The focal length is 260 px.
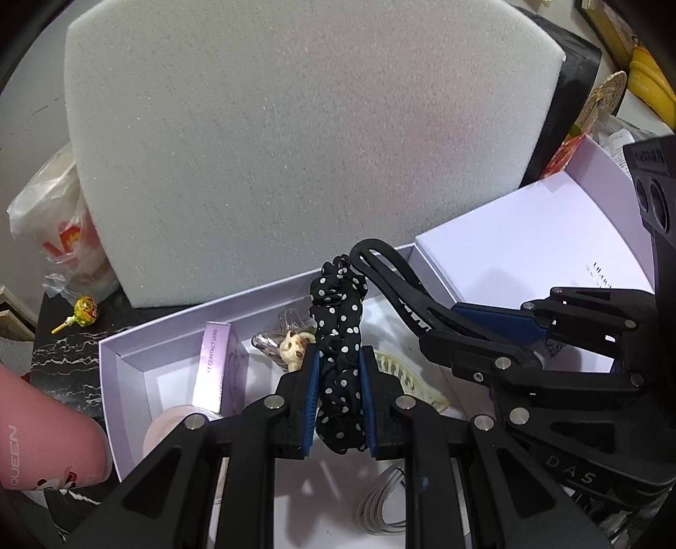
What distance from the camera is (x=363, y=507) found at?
0.382 feet

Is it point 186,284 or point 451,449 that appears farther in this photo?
point 186,284

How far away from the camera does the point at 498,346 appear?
0.304ft

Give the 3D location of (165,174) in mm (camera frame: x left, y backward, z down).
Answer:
(97, -113, -63)

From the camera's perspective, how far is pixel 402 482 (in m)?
0.126

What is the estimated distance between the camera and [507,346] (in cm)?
9.0

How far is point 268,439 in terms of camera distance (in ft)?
0.201

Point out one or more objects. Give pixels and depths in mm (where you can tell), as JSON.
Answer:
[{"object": "lollipop", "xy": [83, 315]}, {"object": "large white foam slab", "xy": [296, 139], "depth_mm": 119}, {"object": "open white box", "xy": [123, 351], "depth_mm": 116}, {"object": "white cable", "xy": [380, 503]}, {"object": "clip", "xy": [393, 279], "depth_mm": 125}, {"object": "bagged cup", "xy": [55, 228]}]

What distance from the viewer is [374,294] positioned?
0.660 ft

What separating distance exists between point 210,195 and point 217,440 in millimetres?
126

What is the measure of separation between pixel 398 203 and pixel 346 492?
191 millimetres

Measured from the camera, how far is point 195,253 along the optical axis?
156mm

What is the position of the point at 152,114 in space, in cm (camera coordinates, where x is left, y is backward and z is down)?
(9.6, -8.6, -8.9)

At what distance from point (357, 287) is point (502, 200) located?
0.483 ft

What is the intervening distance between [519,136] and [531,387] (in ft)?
0.581

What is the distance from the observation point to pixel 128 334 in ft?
0.363

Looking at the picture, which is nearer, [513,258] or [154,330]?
[154,330]

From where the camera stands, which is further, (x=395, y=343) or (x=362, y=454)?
(x=395, y=343)
